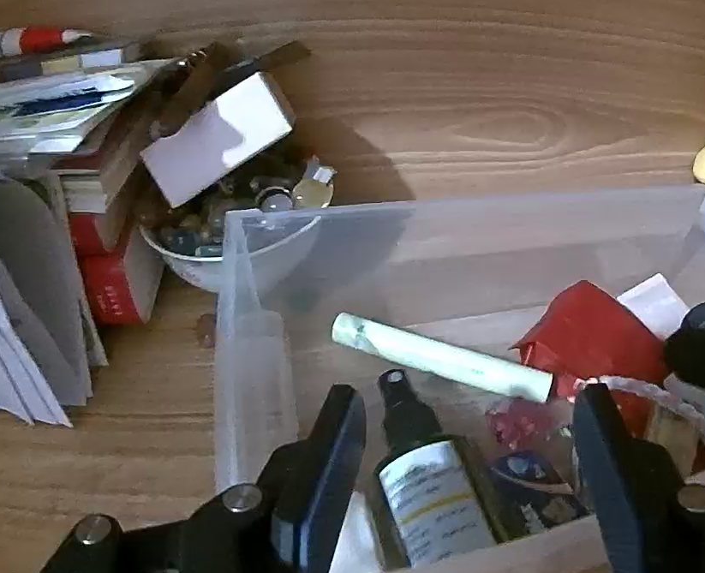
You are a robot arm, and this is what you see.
(1) What's the depth to the white box at pixel [218, 134]?
Solution: 23.7 cm
(2) So how far is the red packet at pixel [582, 329] from the pale green tube at pixel [445, 367]?
Solution: 6.7 cm
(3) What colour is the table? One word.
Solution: Brown
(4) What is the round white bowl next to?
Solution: The bowl is next to a stack of books.
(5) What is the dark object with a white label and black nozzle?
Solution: It is a spray bottle.
(6) What's the distance from my viewpoint to the dark green spray bottle at pixel [429, 492]?
Solution: 15.9 cm
